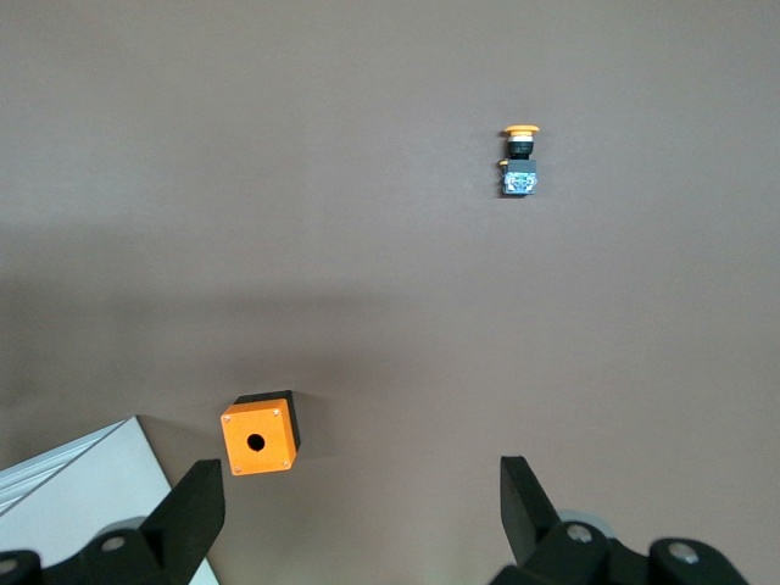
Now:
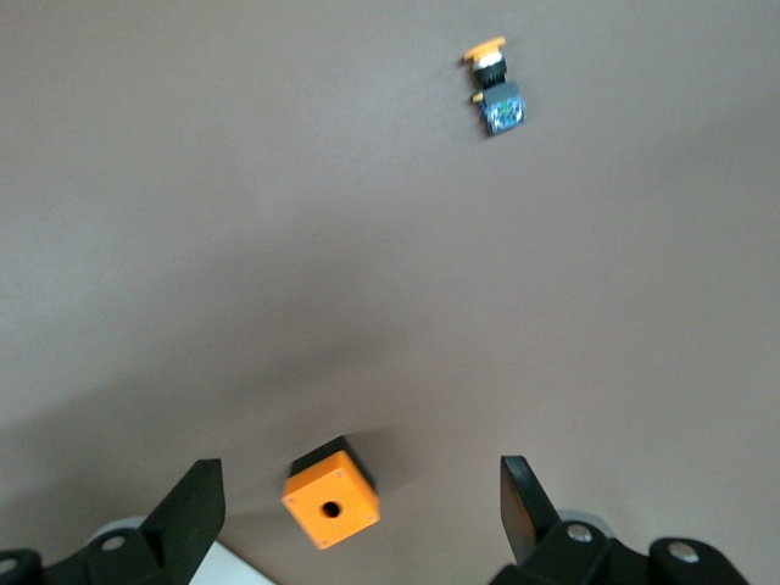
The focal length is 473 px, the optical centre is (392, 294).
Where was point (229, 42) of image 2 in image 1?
[337, 51]
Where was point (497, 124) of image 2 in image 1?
[510, 188]
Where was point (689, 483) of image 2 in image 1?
hidden
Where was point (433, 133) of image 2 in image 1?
[460, 176]
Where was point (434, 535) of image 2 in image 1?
[330, 514]
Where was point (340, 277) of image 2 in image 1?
[344, 258]
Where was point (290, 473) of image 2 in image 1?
[235, 402]
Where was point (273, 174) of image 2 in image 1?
[327, 158]
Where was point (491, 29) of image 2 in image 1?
[533, 119]
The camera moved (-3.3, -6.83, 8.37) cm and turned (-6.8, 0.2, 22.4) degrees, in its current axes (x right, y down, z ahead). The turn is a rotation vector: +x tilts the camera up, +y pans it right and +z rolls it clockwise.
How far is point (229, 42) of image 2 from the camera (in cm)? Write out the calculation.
In image 1: (337, 51)
Lens distortion: small
Without the rotation = (337, 51) rotated by (6.8, -0.2, -22.4) degrees = (226, 20)
Parallax in y = 20 - 42 = -22 px
Pixels from centre = 20 - 294 = -274 px
Depth = (focal length * move down - pixels from centre * move ahead) / parallax = (473 * (-6.83) - (-274) * 8.37) / (-22) = (-3230.59 - (-2293.38)) / (-22) = -937.21 / (-22) = 42.6 cm
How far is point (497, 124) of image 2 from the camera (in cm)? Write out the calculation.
In image 1: (510, 188)
Lens distortion: small
Without the rotation = (510, 188) rotated by (6.8, -0.2, -22.4) degrees = (451, 90)
Parallax in x = 451 - 497 = -46 px
Pixels from centre = 451 - 392 = 59 px
Depth = (focal length * move right - pixels from centre * move ahead) / parallax = (473 * (-3.3) - 59 * 8.37) / (-46) = (-1560.9 - 493.83) / (-46) = -2054.73 / (-46) = 44.7 cm
